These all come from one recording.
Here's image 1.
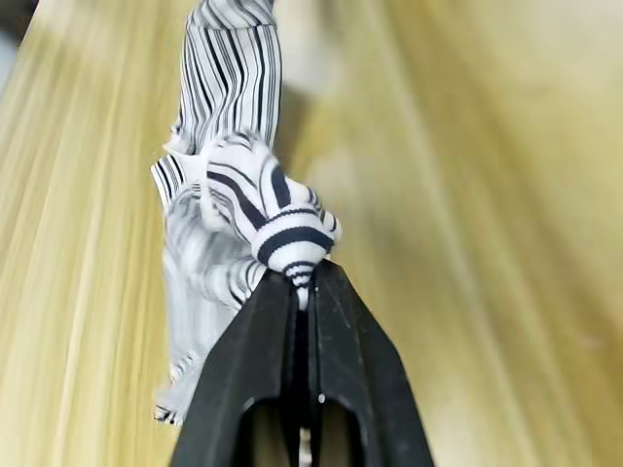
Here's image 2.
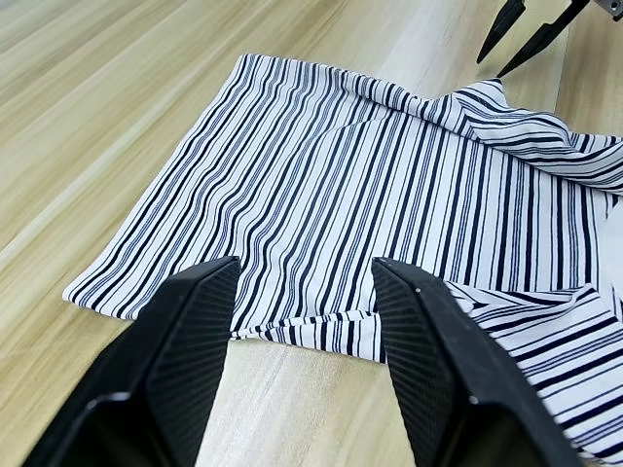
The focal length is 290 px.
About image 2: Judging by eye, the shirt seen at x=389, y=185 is 24 cm from the camera.
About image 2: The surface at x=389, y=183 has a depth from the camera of 25 cm.
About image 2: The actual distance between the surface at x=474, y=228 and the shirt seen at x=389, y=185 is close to 7 cm.
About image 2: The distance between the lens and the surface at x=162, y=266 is 23 cm.
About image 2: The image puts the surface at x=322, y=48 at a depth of 35 cm.
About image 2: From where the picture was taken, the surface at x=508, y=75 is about 30 cm away.
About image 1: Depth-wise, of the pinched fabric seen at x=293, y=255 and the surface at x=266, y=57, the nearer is the pinched fabric seen at x=293, y=255.
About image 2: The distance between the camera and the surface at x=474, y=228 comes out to 22 cm.
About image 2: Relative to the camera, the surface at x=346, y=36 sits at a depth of 36 cm.
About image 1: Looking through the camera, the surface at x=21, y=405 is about 32 cm away.
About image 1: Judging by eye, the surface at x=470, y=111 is 20 cm from the camera.
